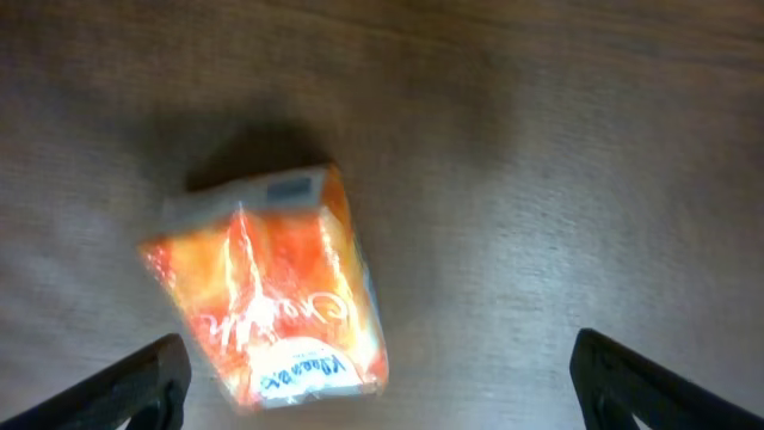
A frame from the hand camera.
[INFO] range to the packet from gripper tips (mm): 39
